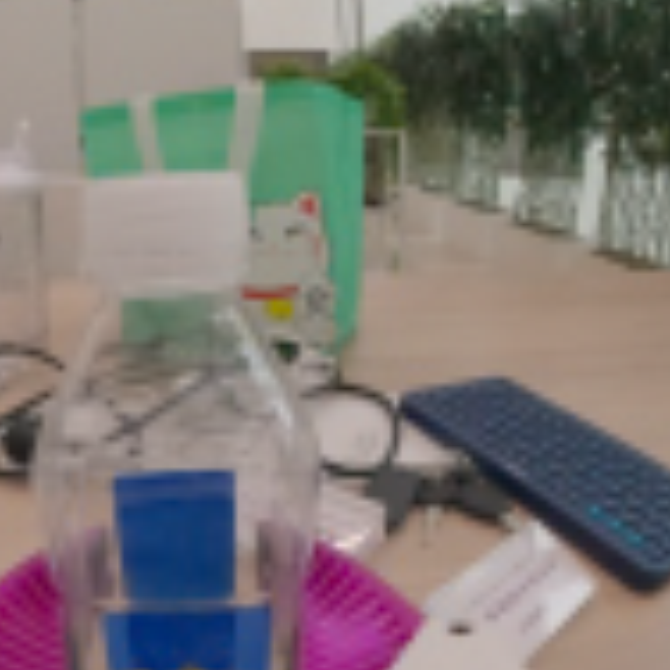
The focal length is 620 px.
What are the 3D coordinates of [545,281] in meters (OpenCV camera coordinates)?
(0.357, -0.082, 0.999)

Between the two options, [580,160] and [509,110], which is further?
[509,110]

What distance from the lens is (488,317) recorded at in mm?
792

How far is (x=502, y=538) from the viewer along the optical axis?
0.351 m

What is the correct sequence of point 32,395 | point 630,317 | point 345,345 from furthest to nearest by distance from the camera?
1. point 630,317
2. point 345,345
3. point 32,395

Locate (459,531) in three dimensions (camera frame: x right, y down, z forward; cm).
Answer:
(7.9, 11.6, 35.7)

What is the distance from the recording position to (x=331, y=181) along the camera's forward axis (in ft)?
1.837

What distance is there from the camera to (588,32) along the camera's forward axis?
2.677m

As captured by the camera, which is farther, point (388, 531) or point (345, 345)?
point (345, 345)

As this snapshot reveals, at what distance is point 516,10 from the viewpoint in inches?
128.38

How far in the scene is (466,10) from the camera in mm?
3707

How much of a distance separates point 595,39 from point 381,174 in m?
1.394

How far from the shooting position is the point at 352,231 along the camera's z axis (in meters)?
0.643

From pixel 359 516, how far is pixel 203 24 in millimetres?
2816

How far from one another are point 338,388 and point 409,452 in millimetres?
109

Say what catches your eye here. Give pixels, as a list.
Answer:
- upright bottle (181,502)

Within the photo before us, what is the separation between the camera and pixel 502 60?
3562 millimetres

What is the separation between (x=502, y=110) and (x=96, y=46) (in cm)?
249.8
